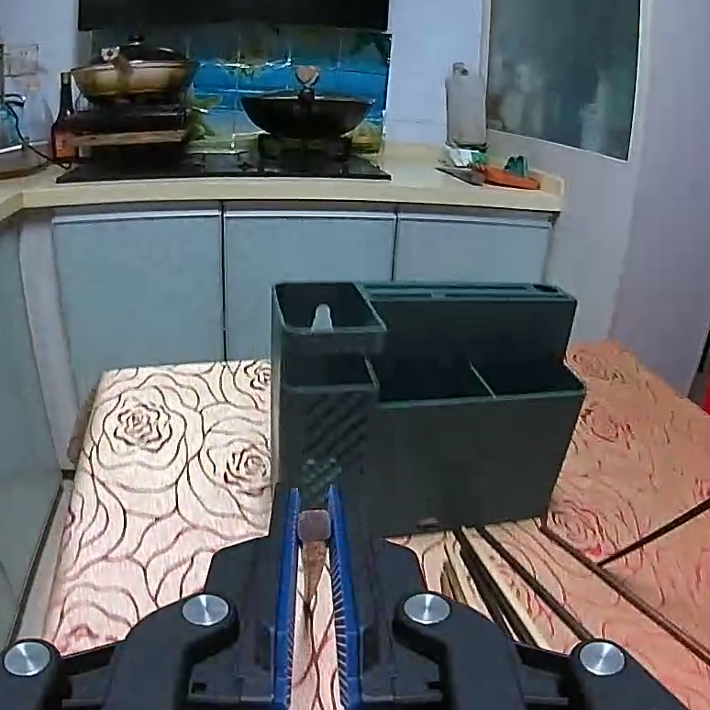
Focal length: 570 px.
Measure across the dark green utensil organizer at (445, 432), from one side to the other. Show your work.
Physical size ≈ 17.1 cm
Edges: (427, 281), (429, 528)
Size in pixels = √((429 − 427)² + (528 − 281)²) = 247 px
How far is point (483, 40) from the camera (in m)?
1.471
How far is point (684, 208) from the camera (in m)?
0.909
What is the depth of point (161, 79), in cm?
115.4
